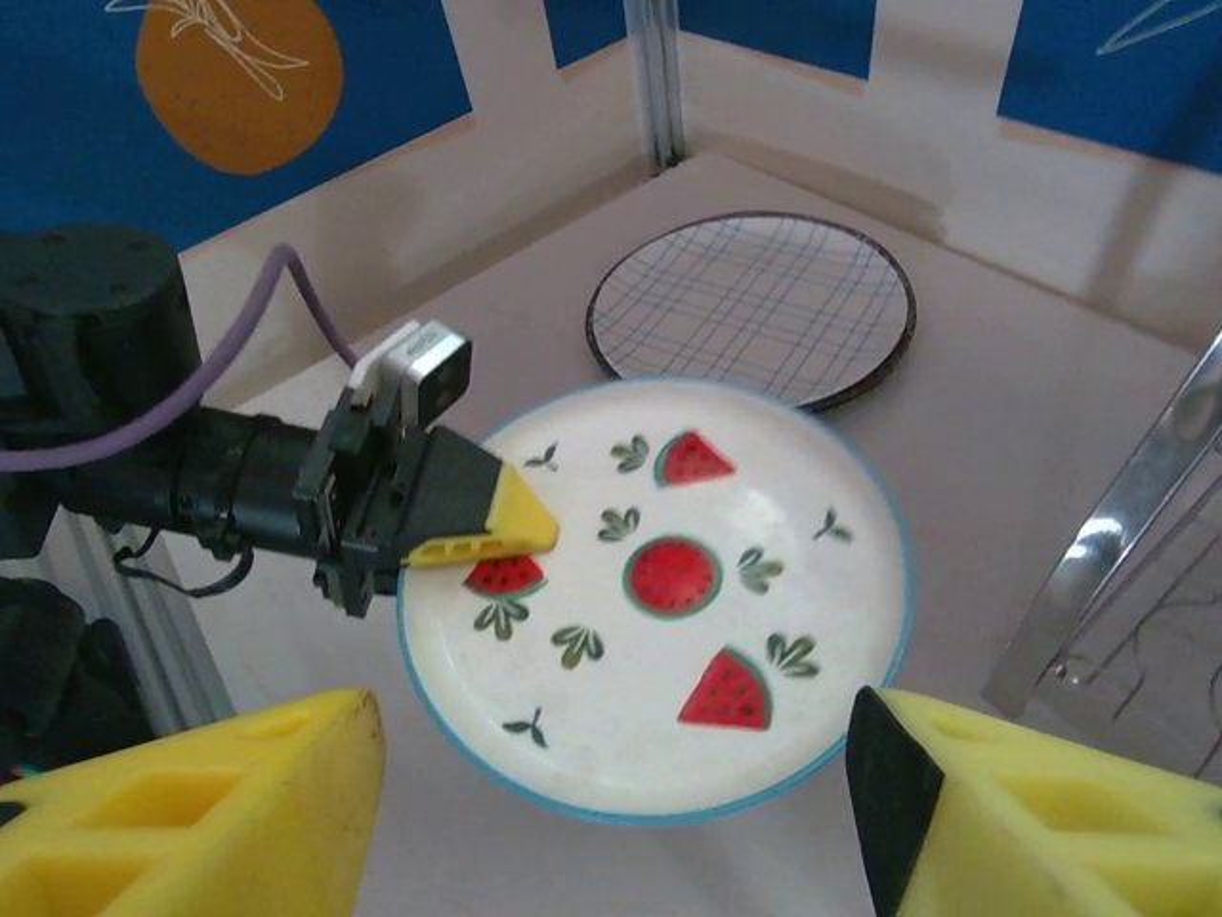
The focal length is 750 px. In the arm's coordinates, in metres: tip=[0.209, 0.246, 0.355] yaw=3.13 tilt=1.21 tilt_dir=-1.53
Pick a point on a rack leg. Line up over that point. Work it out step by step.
Rack leg: at (1129, 516)
Spot straight below the gripper: below the picture
Offset right in the picture ≈ 0.188 m
Offset up in the picture ≈ 0.150 m
Picture right, in the arm's axes = (cos(yaw), sin(yaw)) = (cos(3.13), sin(3.13)) = (-1.000, 0.012)
Picture up, in the arm's axes = (-sin(yaw), cos(yaw)) = (-0.012, -1.000)
Move = offset right · picture right + offset up · picture up = 0.188 · (-1.000, 0.012) + 0.150 · (-0.012, -1.000) = (-0.190, -0.148) m
Goal = tip + move = (0.209, 0.246) + (-0.190, -0.148) = (0.019, 0.098) m
Distance to move = √((-0.190)² + (-0.148)²) = 0.241 m
Lined up already (within 0.02 m)? 0.241 ≥ 0.02, so no
